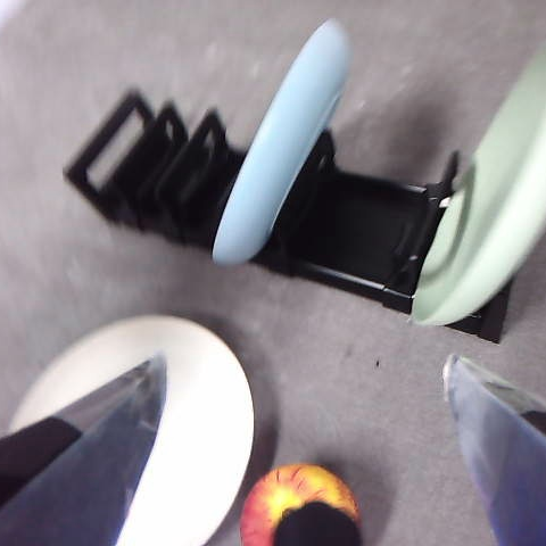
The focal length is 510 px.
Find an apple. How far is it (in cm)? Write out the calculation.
Location: (292, 488)
Edges: (243, 513), (351, 490)
Apparent size = sqrt((351 - 243)**2 + (513 - 490)**2) = 110 px
True size ~ 6.7 cm
Depth = focal length * true size / apparent size = 510 * 6.7 / 110 = 31.1 cm
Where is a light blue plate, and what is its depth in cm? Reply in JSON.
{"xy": [300, 113], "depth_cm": 30.6}
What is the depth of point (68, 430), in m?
0.089
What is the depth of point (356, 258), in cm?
44.7
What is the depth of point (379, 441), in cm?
37.2
